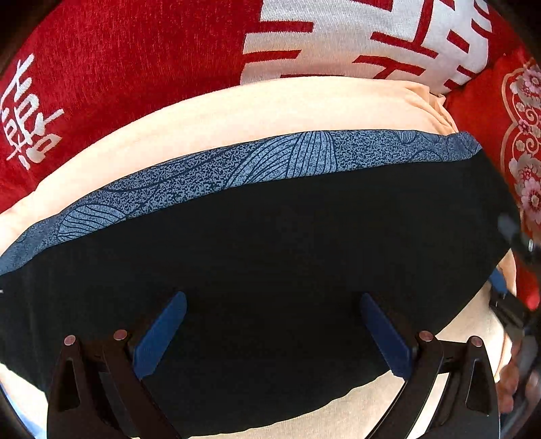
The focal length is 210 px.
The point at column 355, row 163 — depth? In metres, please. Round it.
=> Somewhere near 0.14 m.
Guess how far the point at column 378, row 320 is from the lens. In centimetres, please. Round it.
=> That's 9 cm.
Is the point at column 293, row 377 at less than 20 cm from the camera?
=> yes
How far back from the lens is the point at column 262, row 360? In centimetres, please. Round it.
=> Roughly 10 cm.
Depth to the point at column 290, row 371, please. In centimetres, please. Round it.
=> I'd say 10 cm.
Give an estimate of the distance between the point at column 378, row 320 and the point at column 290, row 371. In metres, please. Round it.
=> Around 0.06 m.
